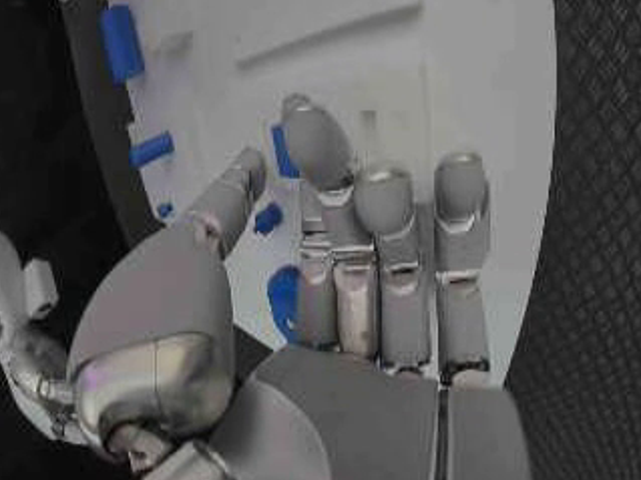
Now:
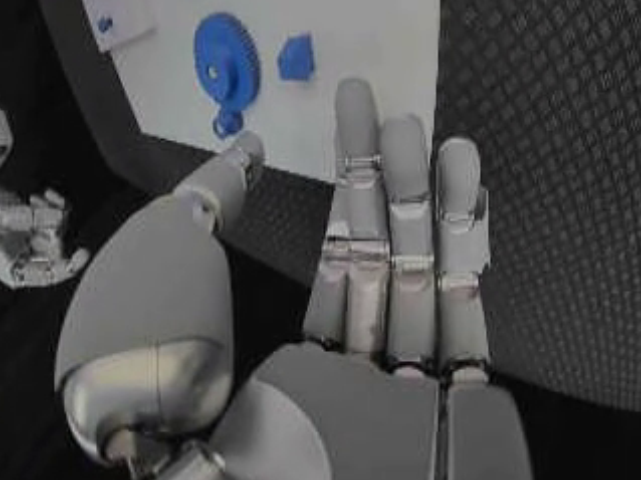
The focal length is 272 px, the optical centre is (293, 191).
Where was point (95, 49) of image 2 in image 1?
[146, 201]
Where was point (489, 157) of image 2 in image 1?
[534, 417]
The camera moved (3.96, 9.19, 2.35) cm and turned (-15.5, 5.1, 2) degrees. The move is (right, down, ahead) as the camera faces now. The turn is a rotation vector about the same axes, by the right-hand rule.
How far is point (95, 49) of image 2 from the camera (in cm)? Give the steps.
In image 1: (146, 201)
Lens distortion: too large to triangulate
Estimated depth ≈ 32.0 cm
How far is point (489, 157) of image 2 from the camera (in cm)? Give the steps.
In image 1: (534, 417)
Lens distortion: too large to triangulate
Estimated depth ≈ 12.7 cm
